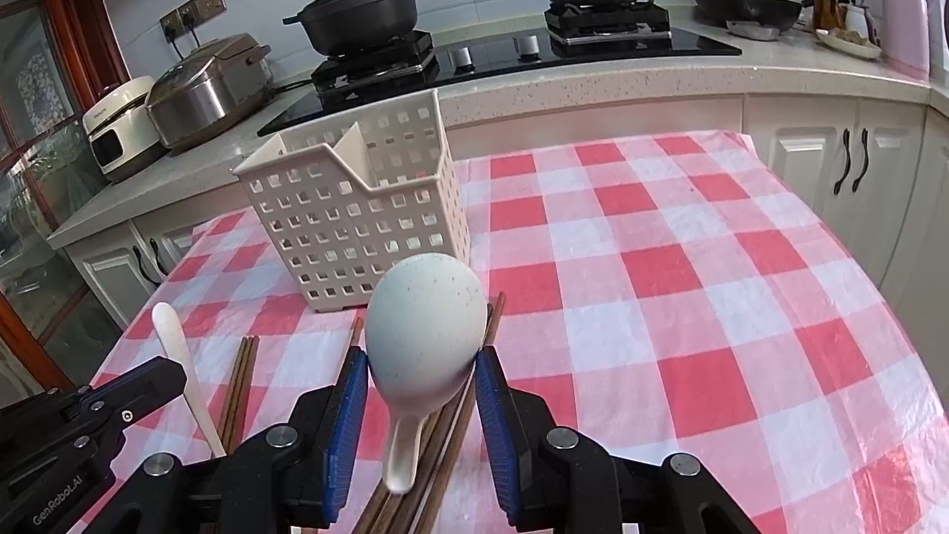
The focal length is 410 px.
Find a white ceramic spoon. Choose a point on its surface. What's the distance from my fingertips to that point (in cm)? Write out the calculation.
Where the fingertips would meet: pixel (422, 373), depth ≈ 12.9 cm
White ceramic spoon: pixel (425, 320), depth ≈ 11.1 cm
Forward = object depth − fingertip depth = 11.1 − 12.9 = -1.8 cm
Right of the fingertips ≈ 0.1 cm
Down from the fingertips ≈ -2.0 cm
Total distance = √(forward² + right² + down²) = √((-1.8)² + 0.1² + (-2.0)²) = 2.7 cm
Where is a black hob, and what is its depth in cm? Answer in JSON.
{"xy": [529, 49], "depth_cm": 53.4}
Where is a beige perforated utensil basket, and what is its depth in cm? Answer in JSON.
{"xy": [351, 193], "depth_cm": 27.9}
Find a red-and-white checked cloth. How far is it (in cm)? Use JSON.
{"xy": [681, 304], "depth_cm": 25.1}
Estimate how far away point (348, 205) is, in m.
0.286
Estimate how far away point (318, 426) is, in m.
0.085
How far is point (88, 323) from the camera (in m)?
1.159
